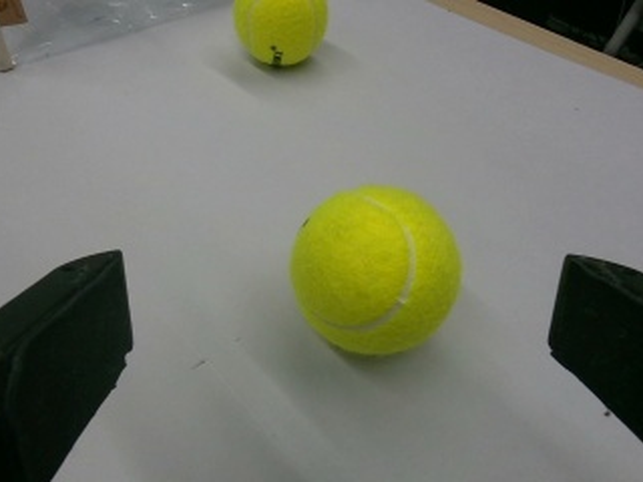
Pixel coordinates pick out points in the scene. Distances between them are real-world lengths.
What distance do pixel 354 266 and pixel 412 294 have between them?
0.02 metres

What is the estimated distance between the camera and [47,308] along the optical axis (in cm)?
6.4

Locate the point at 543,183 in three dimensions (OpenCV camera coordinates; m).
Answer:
(0.136, -0.035, 0.272)

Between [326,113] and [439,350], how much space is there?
0.18 metres

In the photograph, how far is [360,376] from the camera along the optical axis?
0.602 ft

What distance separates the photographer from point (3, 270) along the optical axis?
196mm

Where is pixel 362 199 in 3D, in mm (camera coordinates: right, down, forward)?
(15, -15, 157)

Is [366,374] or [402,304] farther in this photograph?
[366,374]

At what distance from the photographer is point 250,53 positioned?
1.099 feet

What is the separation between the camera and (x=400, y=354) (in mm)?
191

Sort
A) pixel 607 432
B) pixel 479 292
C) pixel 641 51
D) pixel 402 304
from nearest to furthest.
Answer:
pixel 402 304 → pixel 607 432 → pixel 479 292 → pixel 641 51

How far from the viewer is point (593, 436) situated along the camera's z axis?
0.18 meters

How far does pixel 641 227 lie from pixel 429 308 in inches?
7.24

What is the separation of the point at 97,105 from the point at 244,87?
0.10 meters

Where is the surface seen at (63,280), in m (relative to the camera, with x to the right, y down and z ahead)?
(-0.045, 0.007, 0.073)

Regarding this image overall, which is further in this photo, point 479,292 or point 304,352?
point 479,292

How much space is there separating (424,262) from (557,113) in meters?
0.24

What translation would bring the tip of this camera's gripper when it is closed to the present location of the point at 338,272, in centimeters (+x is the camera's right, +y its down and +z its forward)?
(0.2, 0.4, 3.4)

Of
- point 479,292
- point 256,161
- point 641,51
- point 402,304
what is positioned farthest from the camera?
point 641,51

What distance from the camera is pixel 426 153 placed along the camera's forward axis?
27.9 cm

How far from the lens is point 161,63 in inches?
12.46

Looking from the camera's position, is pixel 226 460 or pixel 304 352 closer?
pixel 226 460

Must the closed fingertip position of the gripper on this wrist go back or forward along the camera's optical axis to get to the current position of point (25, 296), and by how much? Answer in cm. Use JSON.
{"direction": "back", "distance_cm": 4.5}

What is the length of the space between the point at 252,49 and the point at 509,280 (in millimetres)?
227

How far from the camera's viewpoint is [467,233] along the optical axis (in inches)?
9.44

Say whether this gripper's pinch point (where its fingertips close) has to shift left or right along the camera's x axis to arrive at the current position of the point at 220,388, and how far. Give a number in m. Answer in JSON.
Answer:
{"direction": "left", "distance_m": 0.045}

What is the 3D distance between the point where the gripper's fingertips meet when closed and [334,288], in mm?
37
